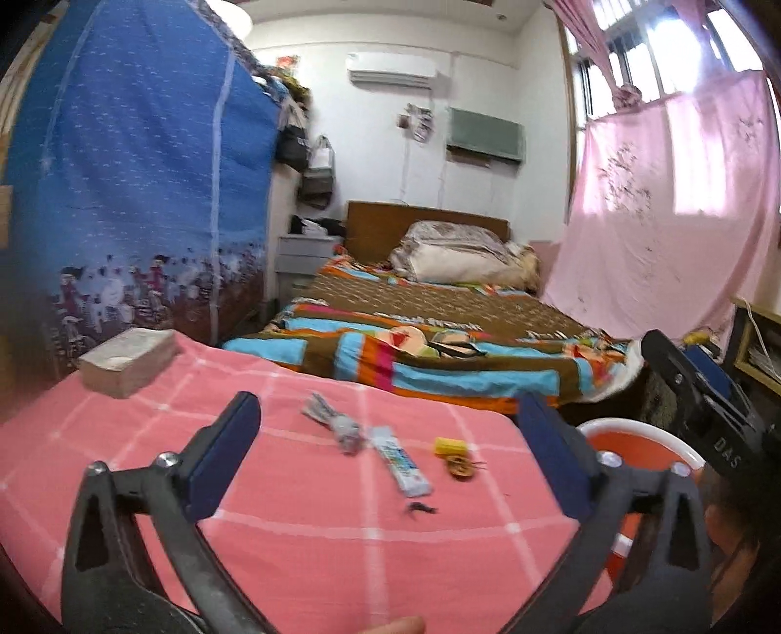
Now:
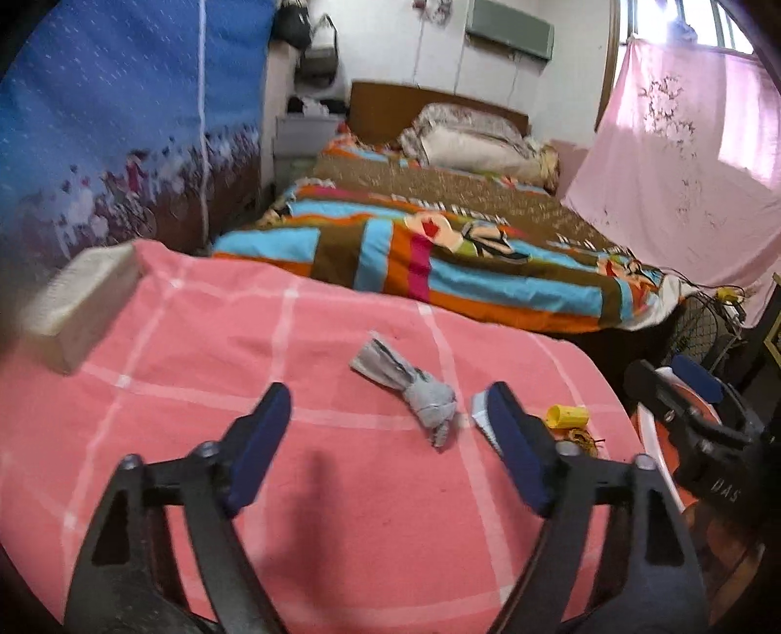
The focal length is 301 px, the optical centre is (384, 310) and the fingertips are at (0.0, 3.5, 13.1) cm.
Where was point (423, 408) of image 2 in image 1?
[336, 429]
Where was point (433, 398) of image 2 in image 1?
[342, 423]
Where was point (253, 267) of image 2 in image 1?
[252, 359]
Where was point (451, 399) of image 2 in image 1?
[354, 426]
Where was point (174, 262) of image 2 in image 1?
[199, 348]
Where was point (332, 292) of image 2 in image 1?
[302, 376]
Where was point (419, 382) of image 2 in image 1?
[337, 417]
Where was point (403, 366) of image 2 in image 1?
[329, 408]
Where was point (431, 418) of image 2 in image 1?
[339, 434]
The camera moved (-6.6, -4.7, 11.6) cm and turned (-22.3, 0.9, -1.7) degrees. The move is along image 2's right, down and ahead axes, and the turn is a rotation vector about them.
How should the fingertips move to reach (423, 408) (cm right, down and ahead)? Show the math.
In image 1: (336, 429)
Lens distortion: too large to triangulate
Depth by eye ≈ 14.6 cm
Right of the camera ≈ 2.0 cm
Down from the camera ≈ 5.0 cm
Offset = (right, down, depth) - fingertips = (2.0, 5.0, 14.6) - (0.0, 3.5, 13.1) = (2.0, 1.5, 1.5) cm
Between the fingers? no
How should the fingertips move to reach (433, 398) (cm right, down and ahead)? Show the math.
In image 1: (342, 423)
Lens distortion: too large to triangulate
Depth by eye ≈ 14.7 cm
Right of the camera = (x - centre x) × depth / focal length = (433 - 384) × 14.7 / 301 = 2.4 cm
Down from the camera = (y - centre y) × depth / focal length = (398 - 310) × 14.7 / 301 = 4.3 cm
Offset = (right, down, depth) - fingertips = (2.4, 4.3, 14.7) - (0.0, 3.5, 13.1) = (2.4, 0.8, 1.6) cm
Between the fingers? maybe
